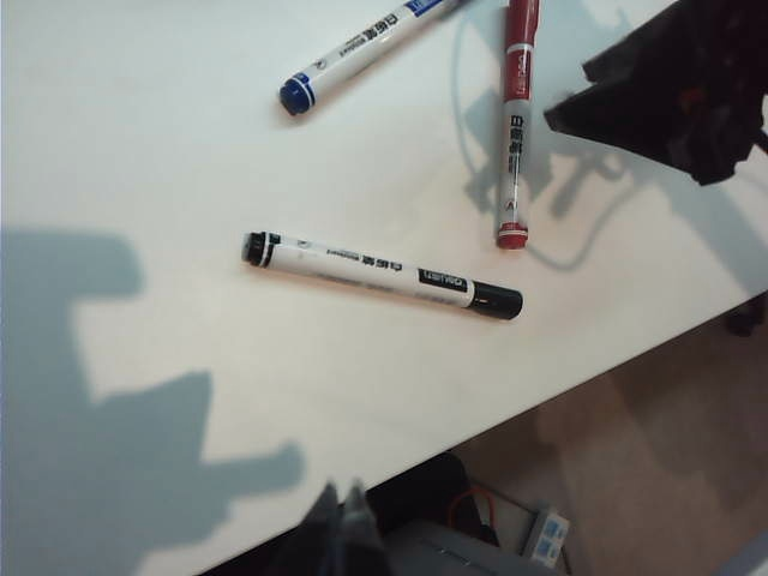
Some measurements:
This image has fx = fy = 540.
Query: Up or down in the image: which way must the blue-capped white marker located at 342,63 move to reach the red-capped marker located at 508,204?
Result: down
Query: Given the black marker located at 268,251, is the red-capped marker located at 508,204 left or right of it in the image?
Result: right
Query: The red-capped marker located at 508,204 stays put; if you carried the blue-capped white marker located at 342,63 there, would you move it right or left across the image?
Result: right
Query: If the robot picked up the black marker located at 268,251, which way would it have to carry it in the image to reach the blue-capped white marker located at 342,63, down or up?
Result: up
